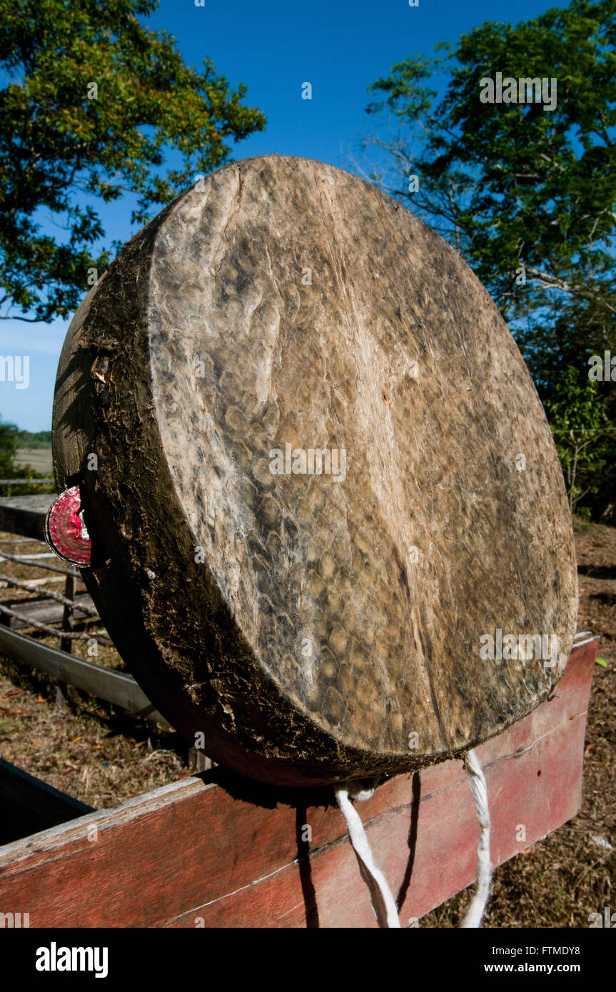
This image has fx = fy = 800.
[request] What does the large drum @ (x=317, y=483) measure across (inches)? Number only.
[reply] 17.9
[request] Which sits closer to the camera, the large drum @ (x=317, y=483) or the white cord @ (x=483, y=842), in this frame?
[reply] large drum
